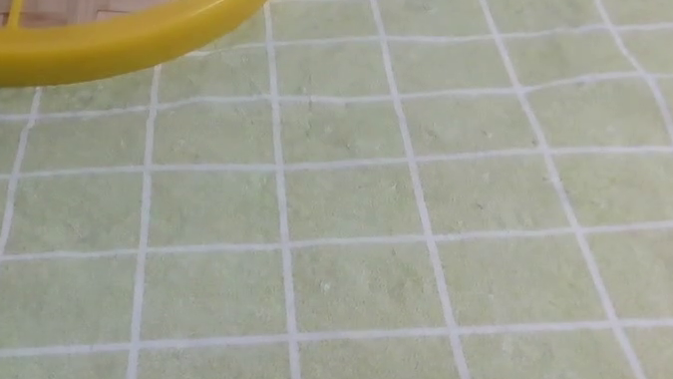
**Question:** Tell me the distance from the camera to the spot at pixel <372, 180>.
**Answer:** 33.3 cm

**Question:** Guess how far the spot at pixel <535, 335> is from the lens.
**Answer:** 28.0 cm

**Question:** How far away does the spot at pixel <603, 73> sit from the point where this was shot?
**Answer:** 38.5 cm

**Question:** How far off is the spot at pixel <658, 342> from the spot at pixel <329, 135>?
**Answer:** 13.9 cm

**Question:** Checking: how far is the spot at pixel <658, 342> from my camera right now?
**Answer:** 28.0 cm

